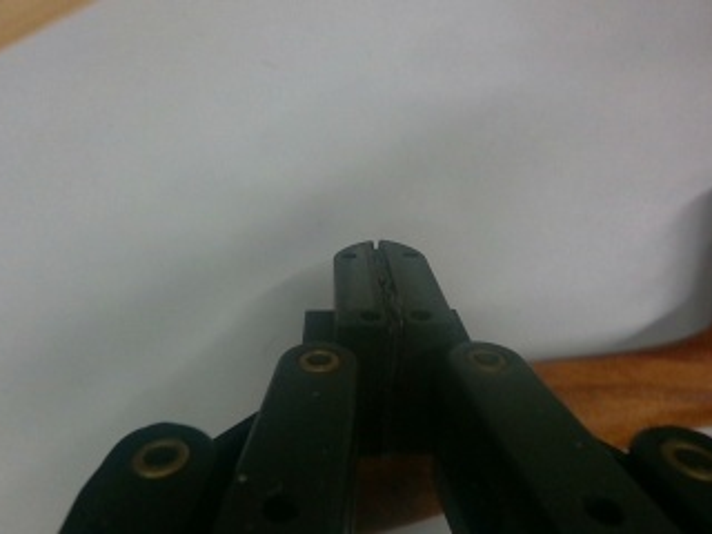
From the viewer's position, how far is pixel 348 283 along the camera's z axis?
8.7cm

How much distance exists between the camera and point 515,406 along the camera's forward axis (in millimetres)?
63

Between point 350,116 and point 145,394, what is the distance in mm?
96

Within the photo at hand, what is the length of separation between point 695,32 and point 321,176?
11.3cm

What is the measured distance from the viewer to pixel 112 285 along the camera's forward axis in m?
0.132

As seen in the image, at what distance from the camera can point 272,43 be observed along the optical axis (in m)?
0.154

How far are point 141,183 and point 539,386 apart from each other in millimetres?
124

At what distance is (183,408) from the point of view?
4.68 inches

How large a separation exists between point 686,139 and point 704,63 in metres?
0.025

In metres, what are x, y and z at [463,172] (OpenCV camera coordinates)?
(0.029, -0.026, 0.133)

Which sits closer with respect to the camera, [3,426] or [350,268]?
[350,268]

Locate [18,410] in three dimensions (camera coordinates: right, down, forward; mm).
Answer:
(-89, 38, 122)

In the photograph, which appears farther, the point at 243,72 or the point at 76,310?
the point at 243,72

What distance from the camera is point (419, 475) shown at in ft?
0.292

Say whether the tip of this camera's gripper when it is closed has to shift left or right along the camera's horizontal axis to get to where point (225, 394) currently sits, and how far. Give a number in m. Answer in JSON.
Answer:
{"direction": "left", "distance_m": 0.036}

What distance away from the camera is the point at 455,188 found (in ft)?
0.433

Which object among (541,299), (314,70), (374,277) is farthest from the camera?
(314,70)

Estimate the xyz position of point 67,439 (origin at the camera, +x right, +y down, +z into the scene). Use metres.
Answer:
(-0.074, 0.044, 0.119)

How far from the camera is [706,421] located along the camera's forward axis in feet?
0.296

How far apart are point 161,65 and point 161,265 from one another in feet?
0.233

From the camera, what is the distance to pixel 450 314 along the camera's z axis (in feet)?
0.266

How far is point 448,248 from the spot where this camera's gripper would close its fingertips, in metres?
0.027

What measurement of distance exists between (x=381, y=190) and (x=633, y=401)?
7.7 cm

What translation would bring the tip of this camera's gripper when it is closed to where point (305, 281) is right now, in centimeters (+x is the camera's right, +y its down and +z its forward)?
(-1.7, -0.4, 1.3)

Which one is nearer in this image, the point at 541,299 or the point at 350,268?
the point at 350,268

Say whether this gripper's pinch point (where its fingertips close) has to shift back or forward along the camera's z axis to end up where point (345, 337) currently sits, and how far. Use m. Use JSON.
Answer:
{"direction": "back", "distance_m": 0.037}

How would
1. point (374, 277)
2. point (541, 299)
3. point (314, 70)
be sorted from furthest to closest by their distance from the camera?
point (314, 70) > point (541, 299) > point (374, 277)
